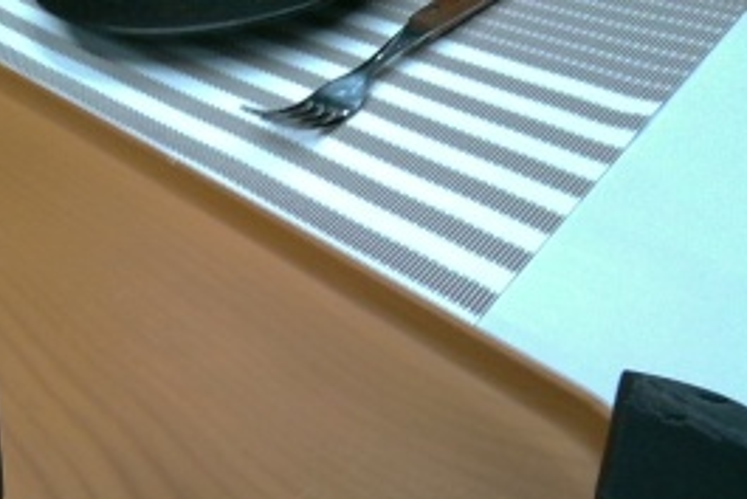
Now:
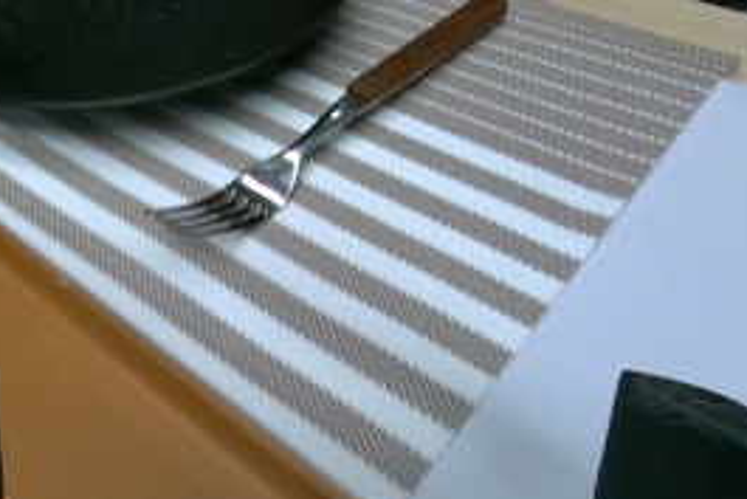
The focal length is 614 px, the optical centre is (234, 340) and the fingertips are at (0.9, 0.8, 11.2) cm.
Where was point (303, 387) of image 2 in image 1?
[382, 243]
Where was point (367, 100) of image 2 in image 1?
[426, 29]
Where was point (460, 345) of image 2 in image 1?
[518, 211]
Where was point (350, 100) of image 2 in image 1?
[410, 30]
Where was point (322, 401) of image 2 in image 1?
[401, 253]
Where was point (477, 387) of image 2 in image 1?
[534, 242]
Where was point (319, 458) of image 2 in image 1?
[403, 291]
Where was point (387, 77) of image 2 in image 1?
[444, 10]
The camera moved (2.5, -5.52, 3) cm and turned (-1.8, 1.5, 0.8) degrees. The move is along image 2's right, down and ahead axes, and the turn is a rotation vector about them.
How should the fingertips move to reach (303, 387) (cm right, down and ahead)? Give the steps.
Same point in image 1: (382, 243)
Lens distortion: small
Corrected for the turn = (382, 243) rotated by (1.8, -1.5, -0.8) degrees = (364, 222)
Disparity in y = 222 - 387 = -165 px
Pixels from centre = 222 - 340 = -118 px
Depth = (focal length * move down - pixels from centre * move ahead) / disparity = (614 * (-5.52) - (-118) * 3) / (-165) = (-3389.28 - (-354)) / (-165) = -3035.28 / (-165) = 18.4 cm
Right of the camera = (x - centre x) * depth / focal length = (303 - 234) * 18.4 / 614 = 2.1 cm
Down from the camera = (y - centre y) * depth / focal length = (387 - 340) * 18.4 / 614 = 1.4 cm
From the fingertips = (right, down, depth) - fingertips = (2.1, 1.4, 18.4) - (0.9, 0.8, 11.2) = (1.2, 0.6, 7.2) cm
Between the fingers? no
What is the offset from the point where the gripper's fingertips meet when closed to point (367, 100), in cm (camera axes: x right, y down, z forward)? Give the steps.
Same point in image 1: (426, 29)
Lens distortion: small
Corrected for the turn = (426, 29) rotated by (1.8, -1.5, -0.8) degrees = (407, 4)
Disparity in y = 4 - 100 = -96 px
Pixels from centre = 4 - 340 = -336 px
Depth = (focal length * move down - pixels from centre * move ahead) / disparity = (614 * (-5.52) - (-336) * 3) / (-96) = (-3389.28 - (-1008)) / (-96) = -2381.28 / (-96) = 24.8 cm
Right of the camera = (x - centre x) * depth / focal length = (367 - 234) * 24.8 / 614 = 5.4 cm
Down from the camera = (y - centre y) * depth / focal length = (100 - 340) * 24.8 / 614 = -9.7 cm
From the fingertips = (right, down, depth) - fingertips = (5.4, -9.7, 24.8) - (0.9, 0.8, 11.2) = (4.5, -10.5, 13.6) cm
Between the fingers? no
